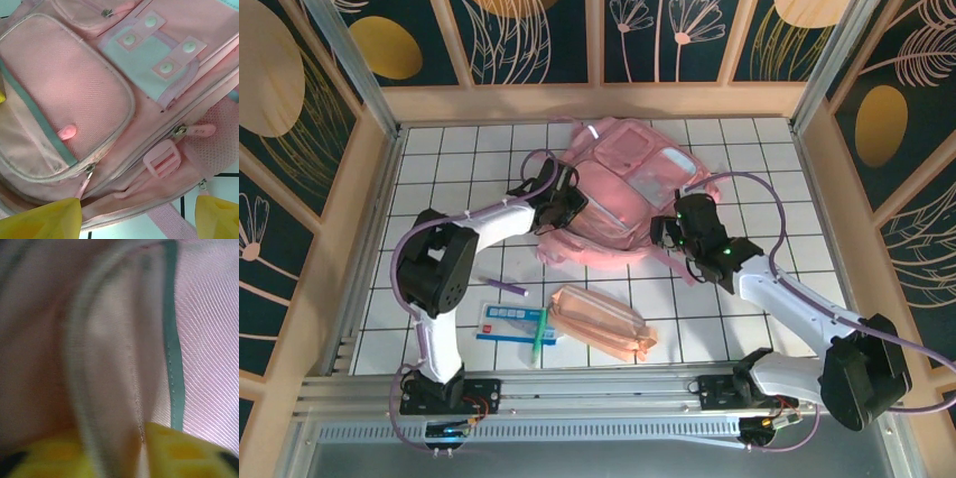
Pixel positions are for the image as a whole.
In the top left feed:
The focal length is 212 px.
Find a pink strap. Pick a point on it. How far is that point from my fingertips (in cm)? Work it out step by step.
Where the fingertips would meet: pixel (137, 208), depth ≈ 9.3 cm
Pink strap: pixel (172, 230), depth ≈ 21.2 cm
Ahead = object depth - fingertip depth = 21.2 - 9.3 = 11.9 cm
Right of the fingertips ≈ 3.9 cm
Down from the fingertips ≈ 6.6 cm
Straight-line distance = sqrt(ahead^2 + right^2 + down^2) = sqrt(11.9^2 + 3.9^2 + 6.6^2) = 14.2 cm
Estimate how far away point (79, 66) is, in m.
0.234
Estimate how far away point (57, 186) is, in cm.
20.7
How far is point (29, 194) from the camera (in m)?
0.214
